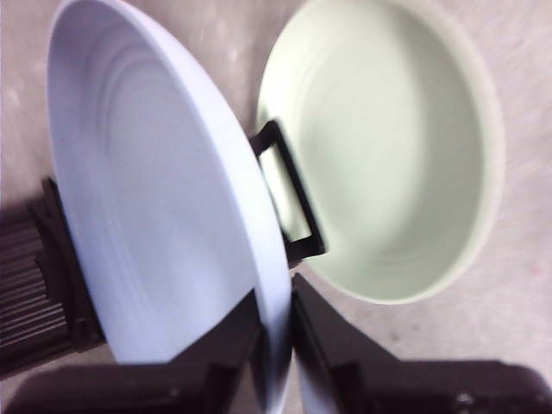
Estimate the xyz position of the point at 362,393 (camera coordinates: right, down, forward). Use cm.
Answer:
(1.1, 2.5, 5.2)

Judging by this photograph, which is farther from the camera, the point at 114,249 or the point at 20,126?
the point at 20,126

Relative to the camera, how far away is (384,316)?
1.202 feet

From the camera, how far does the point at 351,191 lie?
0.284 meters

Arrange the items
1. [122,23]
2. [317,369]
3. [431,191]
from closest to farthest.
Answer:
[317,369] → [122,23] → [431,191]

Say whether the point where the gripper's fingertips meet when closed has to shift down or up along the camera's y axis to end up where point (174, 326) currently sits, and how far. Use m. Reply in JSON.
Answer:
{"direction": "down", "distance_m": 0.032}

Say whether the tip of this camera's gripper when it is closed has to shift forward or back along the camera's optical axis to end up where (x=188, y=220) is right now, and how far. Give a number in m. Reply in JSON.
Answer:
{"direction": "forward", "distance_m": 0.048}

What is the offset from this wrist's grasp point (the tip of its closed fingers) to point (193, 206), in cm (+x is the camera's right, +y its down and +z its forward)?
(-3.8, -3.0, 4.1)

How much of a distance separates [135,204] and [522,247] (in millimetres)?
394

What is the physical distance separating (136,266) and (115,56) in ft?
0.389

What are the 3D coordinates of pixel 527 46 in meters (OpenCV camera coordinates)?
(0.288, -0.190, 0.462)

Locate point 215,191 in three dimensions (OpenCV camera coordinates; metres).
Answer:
(-0.025, -0.006, 0.147)

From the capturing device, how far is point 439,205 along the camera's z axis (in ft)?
0.750

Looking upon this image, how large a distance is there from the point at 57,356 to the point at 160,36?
0.273 meters

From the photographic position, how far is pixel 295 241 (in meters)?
0.303

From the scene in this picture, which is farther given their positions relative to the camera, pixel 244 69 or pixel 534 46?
pixel 534 46

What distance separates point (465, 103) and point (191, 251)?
0.161 metres

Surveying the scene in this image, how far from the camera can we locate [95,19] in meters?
0.151

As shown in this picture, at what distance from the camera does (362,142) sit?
0.271m

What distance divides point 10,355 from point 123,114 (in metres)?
0.215

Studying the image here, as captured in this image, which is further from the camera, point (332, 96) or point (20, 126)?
point (20, 126)

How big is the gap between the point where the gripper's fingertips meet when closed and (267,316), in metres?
0.026

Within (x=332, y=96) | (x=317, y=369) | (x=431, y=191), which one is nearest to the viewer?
(x=317, y=369)

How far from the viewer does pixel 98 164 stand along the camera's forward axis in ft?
0.718

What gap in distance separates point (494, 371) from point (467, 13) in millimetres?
494

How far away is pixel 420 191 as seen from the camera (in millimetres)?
239

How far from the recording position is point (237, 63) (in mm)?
370
